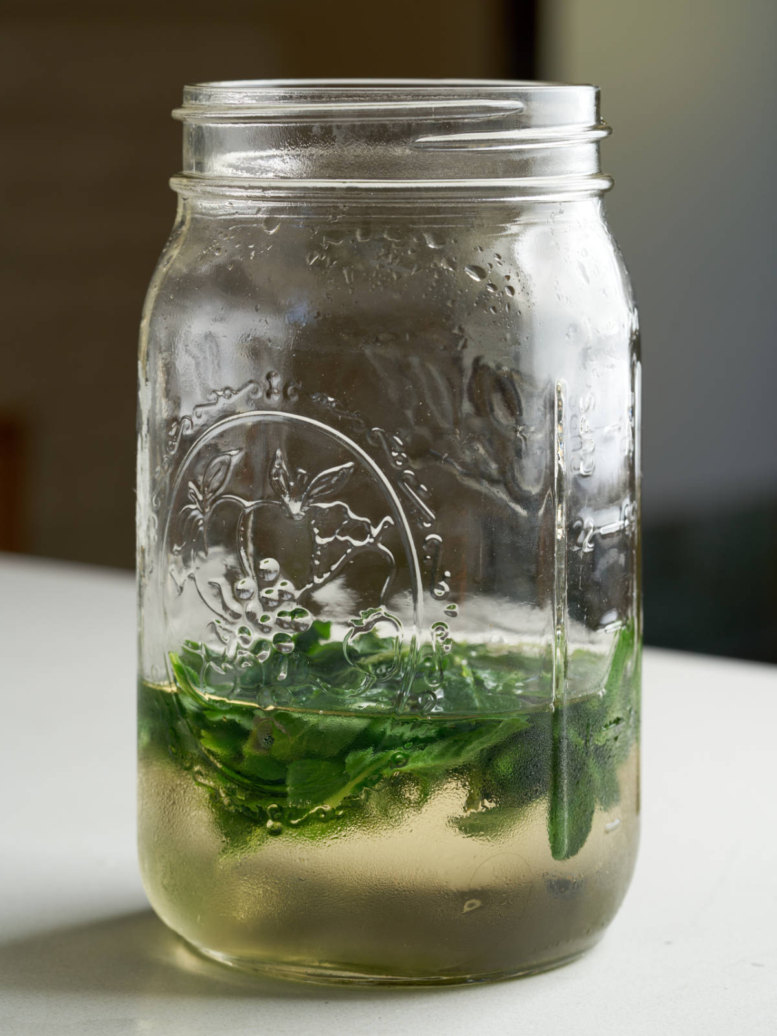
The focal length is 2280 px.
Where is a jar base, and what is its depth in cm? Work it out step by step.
Location: (376, 976)
Opposite edges: (193, 948), (597, 942)
Size in pixels = sqrt((597 - 193)^2 + (948 - 942)^2) = 404 px
Physical size: about 7.9 cm
Depth = focal length * physical size / size in pixels = 2280 * 7.9 / 404 = 44.6 cm
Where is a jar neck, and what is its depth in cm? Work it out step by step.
Location: (394, 140)
Opposite edges: (186, 137), (599, 140)
Size in pixels = sqrt((599 - 186)^2 + (140 - 137)^2) = 413 px
Physical size: about 7.9 cm
Depth = focal length * physical size / size in pixels = 2280 * 7.9 / 413 = 43.6 cm
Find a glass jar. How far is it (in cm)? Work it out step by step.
Location: (386, 535)
Opposite edges: (393, 87), (393, 982)
Size in pixels = 982 - 87 = 895 px
Physical size: about 17.4 cm
Depth = focal length * physical size / size in pixels = 2280 * 17.4 / 895 = 44.3 cm
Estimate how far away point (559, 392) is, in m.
0.444
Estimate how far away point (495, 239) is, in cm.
44.2
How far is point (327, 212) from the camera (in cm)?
43.8
